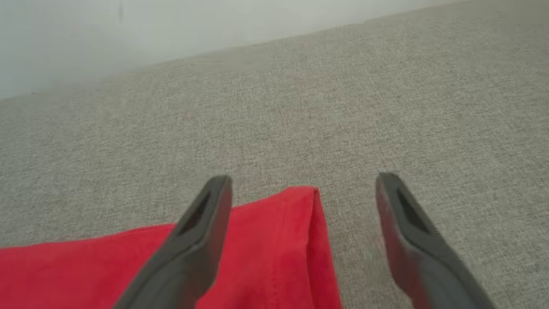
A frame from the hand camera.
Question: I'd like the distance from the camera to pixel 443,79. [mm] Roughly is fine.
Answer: 224

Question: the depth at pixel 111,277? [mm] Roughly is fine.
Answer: 156

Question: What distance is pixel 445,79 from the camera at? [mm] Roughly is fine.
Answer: 223

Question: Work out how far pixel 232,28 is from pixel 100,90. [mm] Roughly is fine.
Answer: 225

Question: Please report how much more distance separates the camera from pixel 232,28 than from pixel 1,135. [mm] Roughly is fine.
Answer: 208

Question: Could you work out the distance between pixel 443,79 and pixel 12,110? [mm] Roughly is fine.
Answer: 290

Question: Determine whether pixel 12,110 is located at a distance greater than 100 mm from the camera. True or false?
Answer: true

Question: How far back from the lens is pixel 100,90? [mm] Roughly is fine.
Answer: 263

